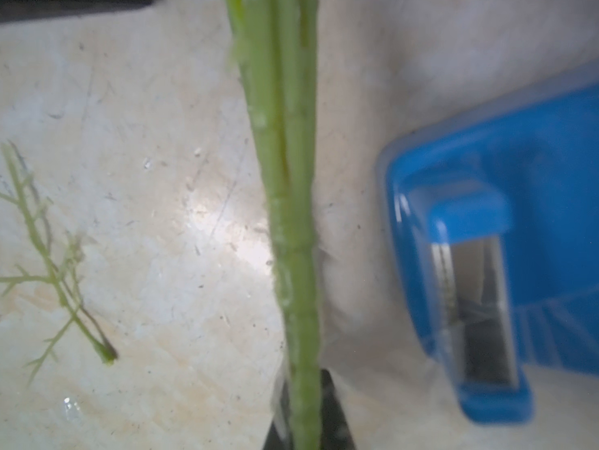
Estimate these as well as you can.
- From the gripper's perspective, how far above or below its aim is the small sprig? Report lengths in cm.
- 0.9 cm up.
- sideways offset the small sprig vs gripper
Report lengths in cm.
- 11.3 cm to the left.
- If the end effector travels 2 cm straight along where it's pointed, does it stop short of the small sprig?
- Yes.
